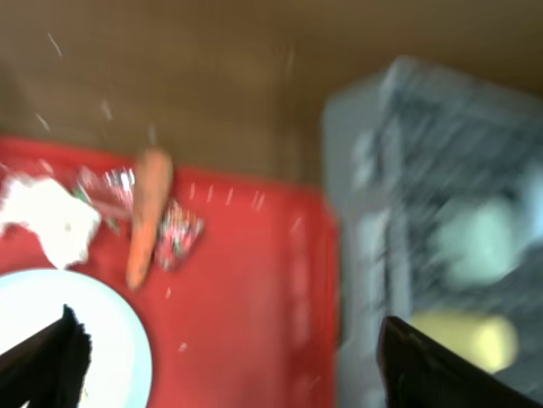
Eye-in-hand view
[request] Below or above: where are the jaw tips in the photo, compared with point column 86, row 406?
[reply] above
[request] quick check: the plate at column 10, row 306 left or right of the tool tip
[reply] left
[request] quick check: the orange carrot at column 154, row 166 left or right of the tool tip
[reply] left
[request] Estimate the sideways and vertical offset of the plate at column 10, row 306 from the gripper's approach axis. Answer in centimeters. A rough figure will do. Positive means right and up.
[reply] (-19, -14)
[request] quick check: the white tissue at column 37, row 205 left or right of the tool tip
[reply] left
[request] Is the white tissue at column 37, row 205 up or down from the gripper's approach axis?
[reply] down
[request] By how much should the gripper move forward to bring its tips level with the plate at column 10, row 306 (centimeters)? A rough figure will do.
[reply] 17
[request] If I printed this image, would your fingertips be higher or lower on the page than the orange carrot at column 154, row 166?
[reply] lower
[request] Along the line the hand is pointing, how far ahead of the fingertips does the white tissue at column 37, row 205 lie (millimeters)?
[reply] 202
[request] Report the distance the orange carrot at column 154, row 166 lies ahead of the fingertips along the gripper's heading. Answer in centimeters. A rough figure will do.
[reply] 25
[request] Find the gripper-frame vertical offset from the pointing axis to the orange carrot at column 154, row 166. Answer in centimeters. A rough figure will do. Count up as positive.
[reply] -5
